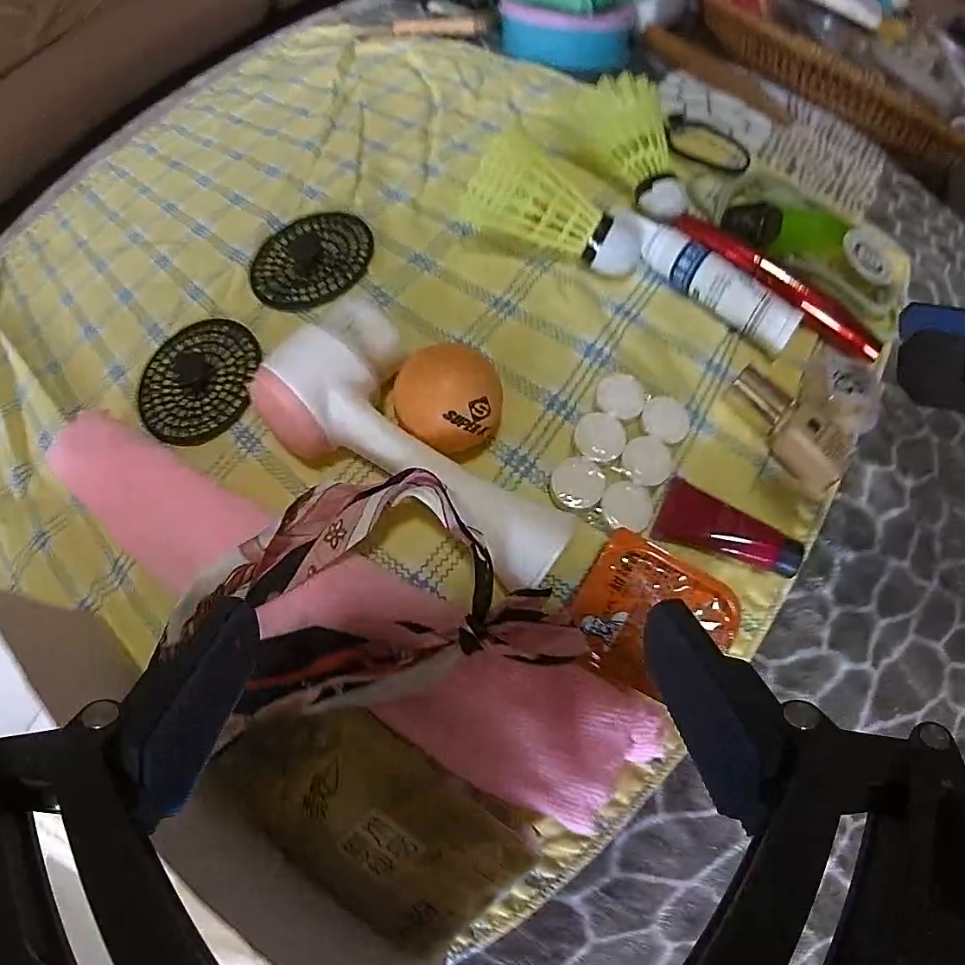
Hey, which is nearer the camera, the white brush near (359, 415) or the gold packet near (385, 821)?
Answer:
The gold packet
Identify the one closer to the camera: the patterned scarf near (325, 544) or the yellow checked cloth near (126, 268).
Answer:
The patterned scarf
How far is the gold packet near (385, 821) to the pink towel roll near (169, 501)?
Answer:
0.132 m
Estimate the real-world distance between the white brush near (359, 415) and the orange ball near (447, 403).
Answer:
0.031 m
